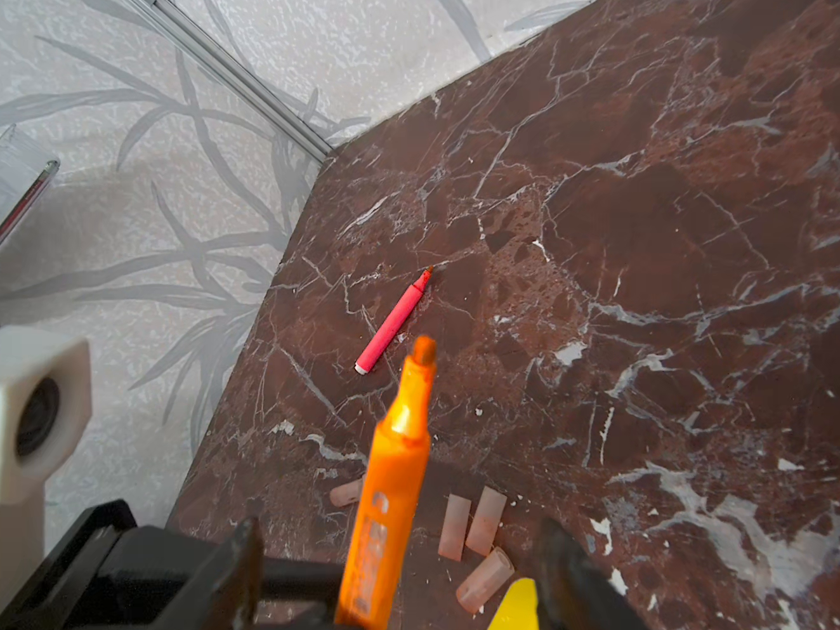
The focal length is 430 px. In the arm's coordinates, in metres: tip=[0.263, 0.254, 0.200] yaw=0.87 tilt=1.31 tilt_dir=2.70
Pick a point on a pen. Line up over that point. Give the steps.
Pen: at (389, 486)
Going straight down, the gripper lands at: (675, 622)
Offset right in the picture ≈ -0.007 m
Offset up in the picture ≈ 0.013 m
Picture right, in the arm's axes = (cos(yaw), sin(yaw)) = (cos(0.87), sin(0.87)) = (0.645, 0.764)
Picture up, in the arm's axes = (-sin(yaw), cos(yaw)) = (-0.764, 0.645)
Move = offset right × picture right + offset up × picture up = -0.007 × (0.645, 0.764) + 0.013 × (-0.764, 0.645) = (-0.014, 0.003) m
New position = tip + move = (0.263, 0.254) + (-0.014, 0.003) = (0.249, 0.257) m
Length of the move = √((-0.014)² + 0.003²) = 0.014 m
Already lined up (within 0.02 m)? 0.014 < 0.02, so yes
